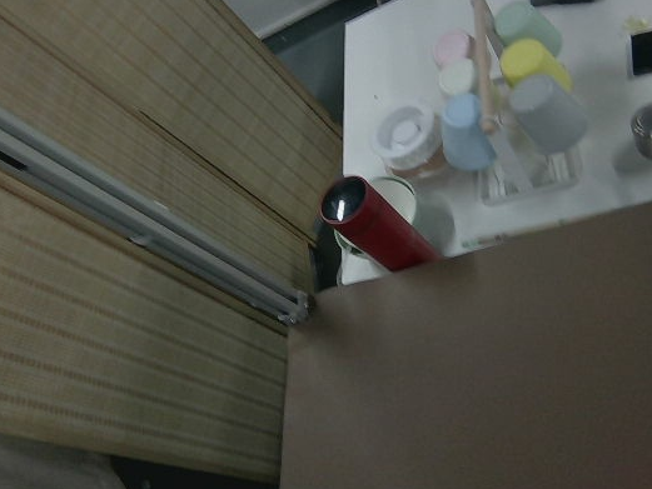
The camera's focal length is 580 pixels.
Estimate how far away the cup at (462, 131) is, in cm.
72.7
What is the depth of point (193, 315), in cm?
94.8
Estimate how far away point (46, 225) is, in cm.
77.1
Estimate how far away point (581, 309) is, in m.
0.561
